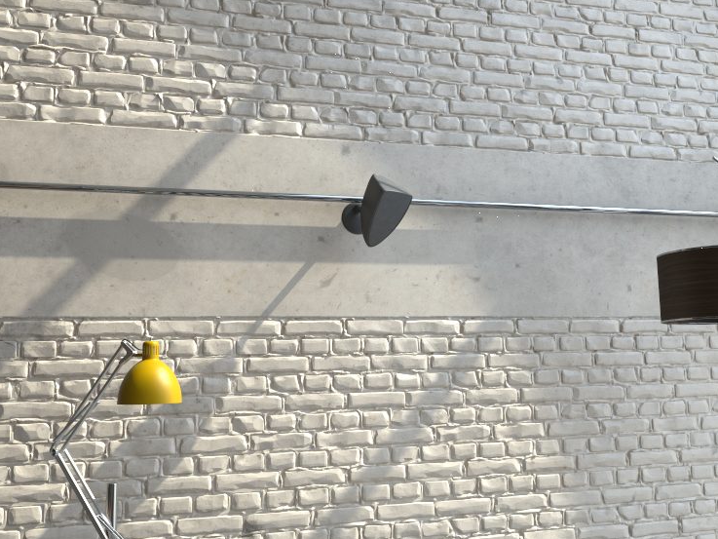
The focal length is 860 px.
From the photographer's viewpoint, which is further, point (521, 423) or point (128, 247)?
point (521, 423)

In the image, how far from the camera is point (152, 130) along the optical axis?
3.58m

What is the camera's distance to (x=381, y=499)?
366 centimetres

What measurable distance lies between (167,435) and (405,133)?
1.66 metres

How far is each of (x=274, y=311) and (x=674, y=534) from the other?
2.15m

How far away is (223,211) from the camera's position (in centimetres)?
362

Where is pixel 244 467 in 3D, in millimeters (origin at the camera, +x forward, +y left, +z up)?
(3521, 462, -795)

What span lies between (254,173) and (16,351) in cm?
117

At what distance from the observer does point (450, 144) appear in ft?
12.9

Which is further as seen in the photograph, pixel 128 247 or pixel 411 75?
pixel 411 75

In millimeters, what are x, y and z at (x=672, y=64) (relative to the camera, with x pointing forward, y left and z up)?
(4333, -1606, 1048)

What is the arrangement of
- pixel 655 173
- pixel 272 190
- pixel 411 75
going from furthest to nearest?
pixel 655 173 → pixel 411 75 → pixel 272 190

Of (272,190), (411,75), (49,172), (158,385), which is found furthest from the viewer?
(411,75)

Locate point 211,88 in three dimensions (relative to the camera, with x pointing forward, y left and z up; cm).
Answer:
(367, 63, 77)

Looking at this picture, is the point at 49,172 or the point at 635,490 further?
the point at 635,490

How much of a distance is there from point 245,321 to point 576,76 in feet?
6.57

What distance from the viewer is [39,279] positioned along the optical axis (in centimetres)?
339

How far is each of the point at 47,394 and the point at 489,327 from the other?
187 centimetres

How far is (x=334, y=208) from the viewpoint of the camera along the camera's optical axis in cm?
375

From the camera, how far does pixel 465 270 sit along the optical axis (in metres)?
3.88

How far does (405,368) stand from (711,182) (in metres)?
1.89

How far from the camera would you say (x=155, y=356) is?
2.80m

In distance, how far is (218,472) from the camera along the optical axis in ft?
11.5
